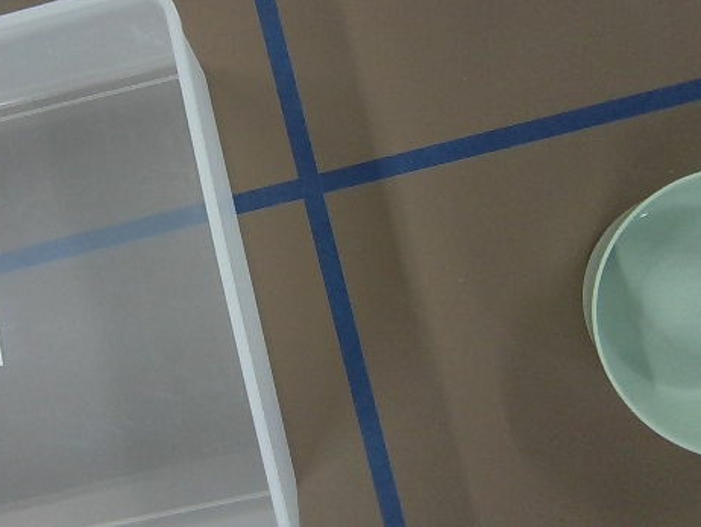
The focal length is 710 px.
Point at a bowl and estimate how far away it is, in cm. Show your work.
Location: (685, 328)
Endpoints: (672, 184), (672, 442)
Size in the image = 442 - 184 = 258 px
Physical size ≈ 12.1 cm
Depth = focal length · physical size / size in the image = 710 · 12.1 / 258 = 33.3 cm
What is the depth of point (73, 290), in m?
0.370
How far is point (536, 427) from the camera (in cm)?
35.7
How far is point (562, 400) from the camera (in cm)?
35.8
